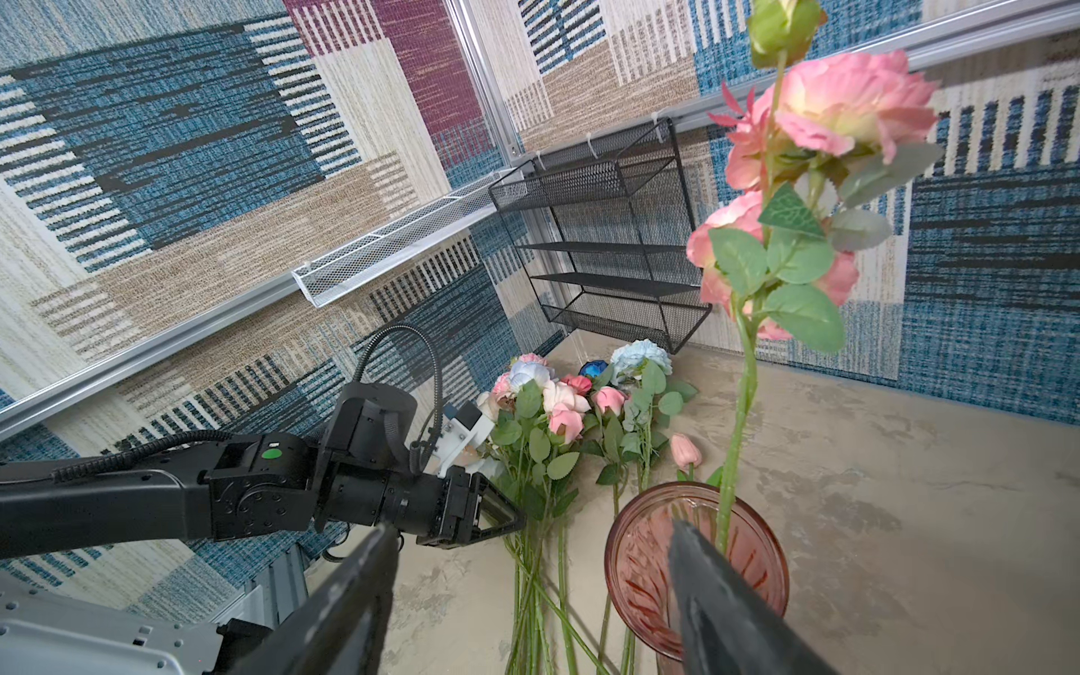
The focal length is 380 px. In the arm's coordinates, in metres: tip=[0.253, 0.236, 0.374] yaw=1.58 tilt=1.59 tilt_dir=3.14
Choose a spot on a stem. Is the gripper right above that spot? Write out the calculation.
Stem: pixel (748, 329)
Going straight down, the gripper lands: below the picture
Offset right in the picture ≈ 0.101 m
Offset up in the picture ≈ 0.109 m
Picture right, in the arm's axes = (cos(yaw), sin(yaw)) = (cos(1.58), sin(1.58)) = (-0.009, 1.000)
Picture up, in the arm's axes = (-sin(yaw), cos(yaw)) = (-1.000, -0.009)
Move = offset right × picture right + offset up × picture up = 0.101 × (-0.009, 1.000) + 0.109 × (-1.000, -0.009) = (-0.110, 0.100) m
New position = tip + move = (0.253, 0.236) + (-0.110, 0.100) = (0.143, 0.336) m
Distance to move = √((-0.110)² + 0.100²) = 0.149 m
Lined up (within 0.02 m)? 0.149 ≥ 0.02, so no
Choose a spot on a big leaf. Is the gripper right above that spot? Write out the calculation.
Big leaf: pixel (800, 307)
Going straight down, the gripper lands: below the picture
Offset right in the picture ≈ 0.117 m
Offset up in the picture ≈ 0.091 m
Picture right, in the arm's axes = (cos(yaw), sin(yaw)) = (cos(1.58), sin(1.58)) = (-0.009, 1.000)
Picture up, in the arm's axes = (-sin(yaw), cos(yaw)) = (-1.000, -0.009)
Move = offset right × picture right + offset up × picture up = 0.117 × (-0.009, 1.000) + 0.091 × (-1.000, -0.009) = (-0.092, 0.116) m
New position = tip + move = (0.253, 0.236) + (-0.092, 0.116) = (0.161, 0.352) m
Distance to move = √((-0.092)² + 0.116²) = 0.148 m
Lined up (within 0.02 m)? 0.148 ≥ 0.02, so no
